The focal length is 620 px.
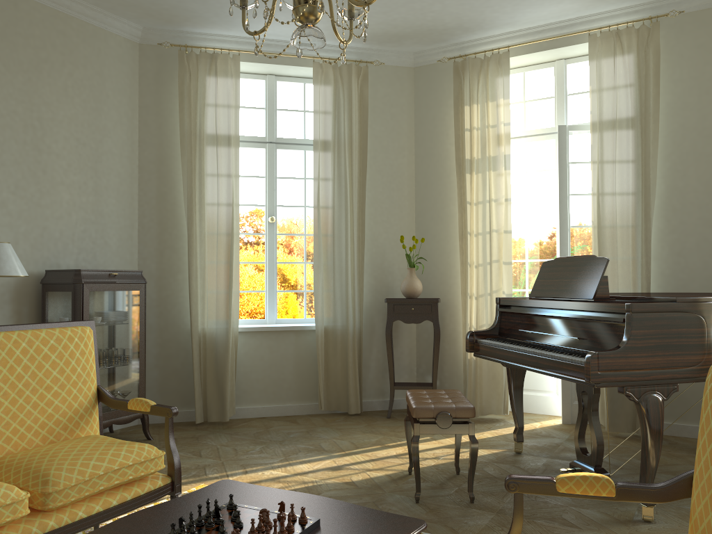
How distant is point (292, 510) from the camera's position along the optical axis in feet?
6.47

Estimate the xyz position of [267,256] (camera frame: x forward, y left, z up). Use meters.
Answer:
(6.23, 0.90, 0.11)

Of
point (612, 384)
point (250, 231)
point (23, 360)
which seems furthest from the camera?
point (250, 231)

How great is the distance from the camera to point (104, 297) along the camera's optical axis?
468cm

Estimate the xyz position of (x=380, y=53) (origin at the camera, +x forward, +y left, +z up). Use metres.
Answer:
(6.20, -0.25, 2.14)

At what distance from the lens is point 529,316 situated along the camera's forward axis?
4214 mm

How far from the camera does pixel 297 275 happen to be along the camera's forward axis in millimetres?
6319

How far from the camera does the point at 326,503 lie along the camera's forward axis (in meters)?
2.17

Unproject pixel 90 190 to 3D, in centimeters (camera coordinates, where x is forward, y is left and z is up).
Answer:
(522, 225, 64)

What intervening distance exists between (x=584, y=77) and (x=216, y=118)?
11.3 feet

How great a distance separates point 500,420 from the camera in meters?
5.68

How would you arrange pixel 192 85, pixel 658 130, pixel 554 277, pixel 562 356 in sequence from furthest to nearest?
1. pixel 192 85
2. pixel 658 130
3. pixel 554 277
4. pixel 562 356

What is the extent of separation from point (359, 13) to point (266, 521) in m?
1.93

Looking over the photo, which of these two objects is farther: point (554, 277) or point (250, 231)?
point (250, 231)

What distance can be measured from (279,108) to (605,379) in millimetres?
4367

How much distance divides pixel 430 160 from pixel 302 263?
1.67 metres

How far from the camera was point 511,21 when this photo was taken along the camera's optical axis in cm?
550

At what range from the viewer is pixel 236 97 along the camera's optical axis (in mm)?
5729

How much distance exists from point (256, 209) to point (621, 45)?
364 centimetres

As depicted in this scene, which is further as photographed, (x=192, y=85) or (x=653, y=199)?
(x=192, y=85)

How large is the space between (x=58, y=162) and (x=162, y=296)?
1.46 m

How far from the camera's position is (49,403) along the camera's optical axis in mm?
2805

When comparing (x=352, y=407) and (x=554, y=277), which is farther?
(x=352, y=407)
